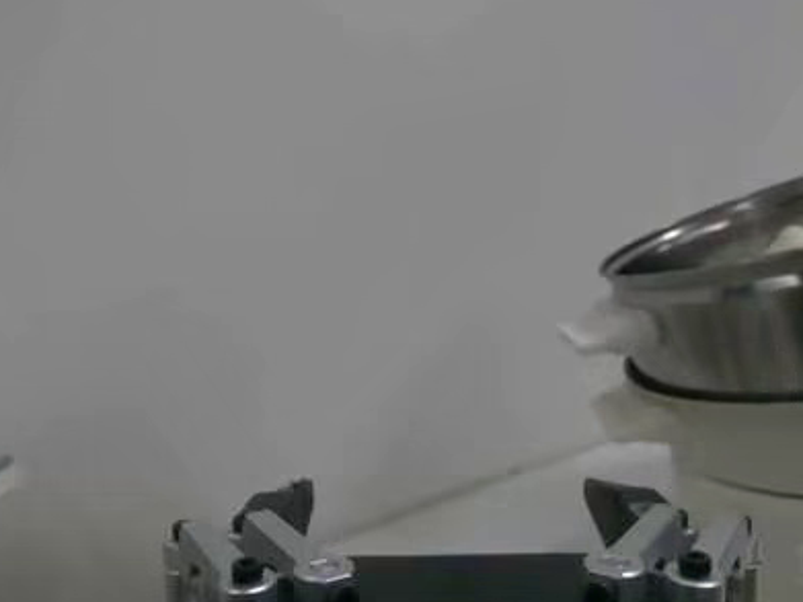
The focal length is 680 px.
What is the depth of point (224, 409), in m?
0.730
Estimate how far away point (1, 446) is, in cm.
73.6
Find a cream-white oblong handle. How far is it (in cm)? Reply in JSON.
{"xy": [617, 329], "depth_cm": 39.2}
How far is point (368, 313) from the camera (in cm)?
71.5
